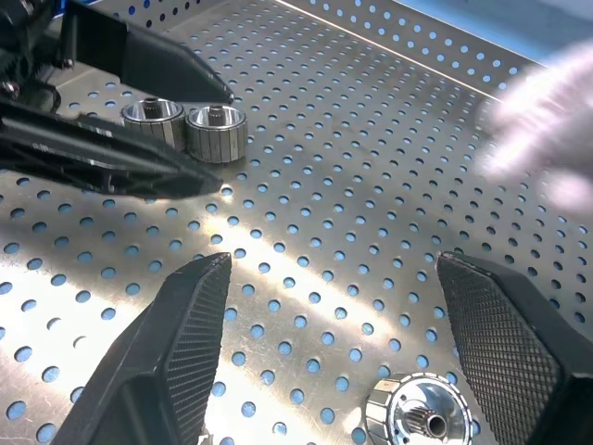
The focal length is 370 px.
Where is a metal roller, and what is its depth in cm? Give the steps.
Pixel: (217, 127)
Endpoints: (187, 133), (246, 133)
Size in pixels = 246 - 187 = 59 px
Real size: about 3.7 cm
Distance from the camera = focal length * real size / size in pixels = 370 * 3.7 / 59 = 23.2 cm
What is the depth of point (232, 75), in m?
0.304
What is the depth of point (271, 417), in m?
0.158
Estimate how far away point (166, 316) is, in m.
0.068
